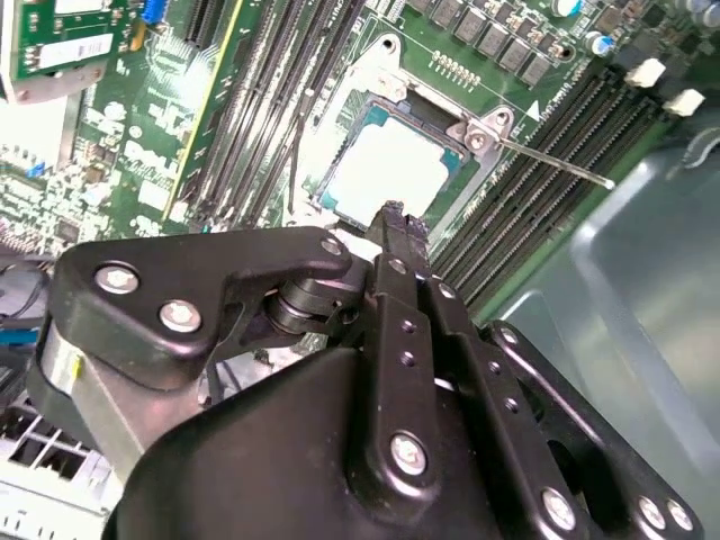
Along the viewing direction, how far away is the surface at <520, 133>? 190 mm
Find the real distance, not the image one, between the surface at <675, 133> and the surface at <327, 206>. 151 mm
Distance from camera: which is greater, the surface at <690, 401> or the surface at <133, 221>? the surface at <133, 221>
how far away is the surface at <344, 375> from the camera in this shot 80 mm
